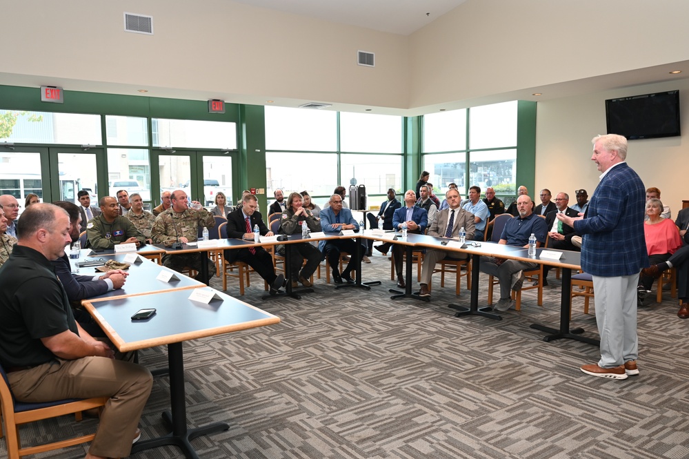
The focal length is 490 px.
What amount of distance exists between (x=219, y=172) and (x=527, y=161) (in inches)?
263

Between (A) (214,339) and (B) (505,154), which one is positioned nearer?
(A) (214,339)

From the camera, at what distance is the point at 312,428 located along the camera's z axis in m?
2.92

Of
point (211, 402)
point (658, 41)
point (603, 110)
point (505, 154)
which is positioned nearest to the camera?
point (211, 402)

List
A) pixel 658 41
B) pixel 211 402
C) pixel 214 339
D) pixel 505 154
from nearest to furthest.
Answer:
pixel 211 402
pixel 214 339
pixel 658 41
pixel 505 154

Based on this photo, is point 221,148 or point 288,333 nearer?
point 288,333

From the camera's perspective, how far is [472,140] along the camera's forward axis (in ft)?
37.3

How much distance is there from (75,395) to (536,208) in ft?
24.9

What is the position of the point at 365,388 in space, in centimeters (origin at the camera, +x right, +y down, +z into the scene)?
(15, 114, 349)

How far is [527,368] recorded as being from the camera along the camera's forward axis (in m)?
3.82

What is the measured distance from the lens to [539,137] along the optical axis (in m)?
9.68

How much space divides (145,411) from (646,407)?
323 cm

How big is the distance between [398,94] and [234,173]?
4.17m

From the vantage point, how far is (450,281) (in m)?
7.29

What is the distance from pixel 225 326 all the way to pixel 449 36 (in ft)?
26.1

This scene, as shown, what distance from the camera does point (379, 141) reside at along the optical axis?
1270 centimetres

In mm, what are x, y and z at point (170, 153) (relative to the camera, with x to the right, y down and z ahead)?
(-3730, -1622, 10375)

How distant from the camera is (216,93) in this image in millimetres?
7750

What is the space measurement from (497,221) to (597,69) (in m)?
2.56

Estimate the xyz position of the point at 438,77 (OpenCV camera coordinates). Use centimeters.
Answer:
(175, -283, 905)

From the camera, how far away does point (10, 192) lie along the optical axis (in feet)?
29.3

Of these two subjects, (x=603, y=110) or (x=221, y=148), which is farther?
(x=221, y=148)

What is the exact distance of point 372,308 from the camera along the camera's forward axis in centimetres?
578
